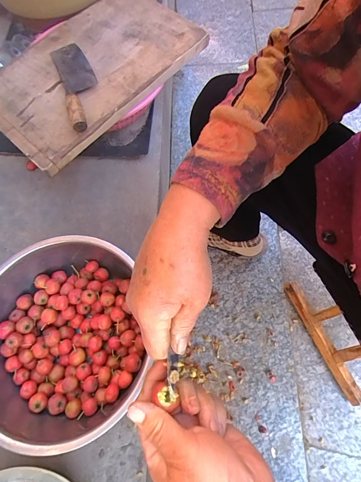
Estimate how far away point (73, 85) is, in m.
0.524
